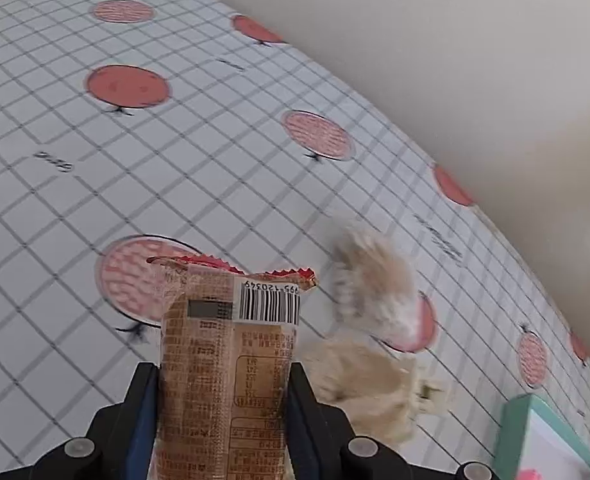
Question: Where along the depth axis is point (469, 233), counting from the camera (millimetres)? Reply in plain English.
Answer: The depth is 407 mm.

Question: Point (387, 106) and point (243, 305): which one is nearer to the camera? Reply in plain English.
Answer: Point (243, 305), I think.

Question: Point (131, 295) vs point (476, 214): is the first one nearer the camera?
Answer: yes

